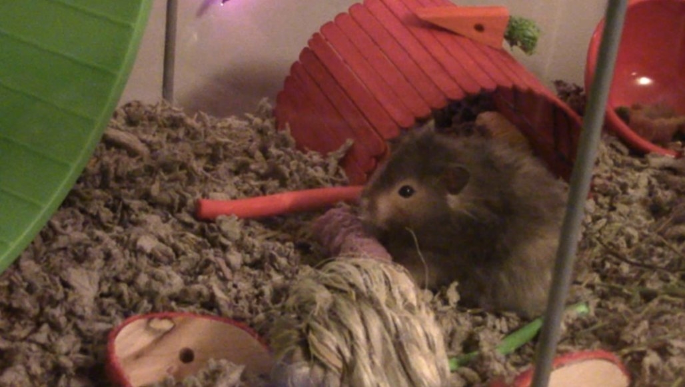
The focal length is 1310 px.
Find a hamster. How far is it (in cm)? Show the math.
Pixel: (468, 218)
Endpoints: (378, 167), (553, 265)
Size in pixels = sqrt((553 - 378)**2 + (265 - 167)**2) = 201 px
True size ~ 8.9 cm
Distance from the camera = focal length * true size / size in pixels = 1310 * 8.9 / 201 = 58.0 cm
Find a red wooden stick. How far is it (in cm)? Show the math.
Pixel: (276, 203)
Endpoints: (196, 214), (359, 193)
Size in pixels = sqrt((359 - 196)**2 + (214 - 193)**2) = 164 px
True size ~ 7.9 cm
Distance from the camera = focal length * true size / size in pixels = 1310 * 7.9 / 164 = 63.1 cm
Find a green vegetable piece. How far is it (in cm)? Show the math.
Pixel: (516, 338)
Endpoints: (450, 367), (587, 305)
Size in pixels = sqrt((587 - 450)**2 + (367 - 305)**2) = 150 px
True size ~ 6.2 cm
Distance from the camera = focal length * true size / size in pixels = 1310 * 6.2 / 150 = 54.1 cm
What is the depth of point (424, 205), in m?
0.588
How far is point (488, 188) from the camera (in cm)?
58.0
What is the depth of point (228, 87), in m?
0.754
